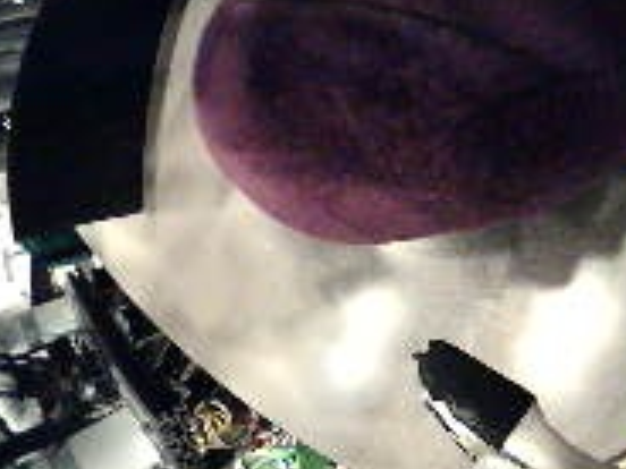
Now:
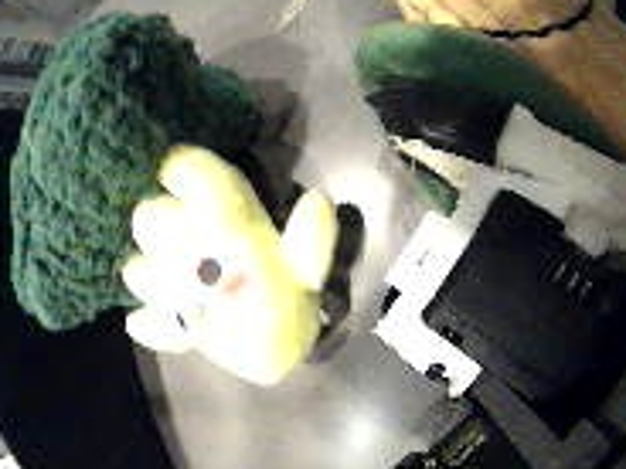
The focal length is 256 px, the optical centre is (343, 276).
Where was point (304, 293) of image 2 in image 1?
out of view
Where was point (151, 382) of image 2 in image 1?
[158, 78]
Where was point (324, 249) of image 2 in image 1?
moved
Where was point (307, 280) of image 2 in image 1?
out of view
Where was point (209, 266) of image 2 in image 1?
moved
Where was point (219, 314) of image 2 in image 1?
moved
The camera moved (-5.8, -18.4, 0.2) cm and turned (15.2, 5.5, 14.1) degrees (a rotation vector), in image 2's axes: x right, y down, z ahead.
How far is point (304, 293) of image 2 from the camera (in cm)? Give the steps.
Match in image 1: out of view, so can't triangulate
Depth by eye ~ 8.5 cm
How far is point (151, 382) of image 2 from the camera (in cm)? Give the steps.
Match in image 1: (158, 78)
Lens distortion: too large to triangulate
Depth by eye ~ 18.1 cm
